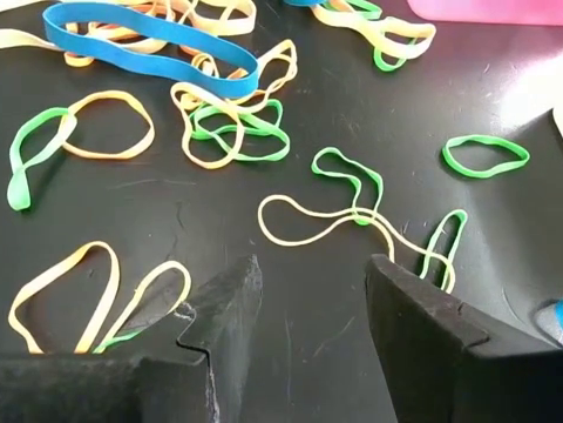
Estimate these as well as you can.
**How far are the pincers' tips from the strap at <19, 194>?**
Estimated at 8.0 inches.

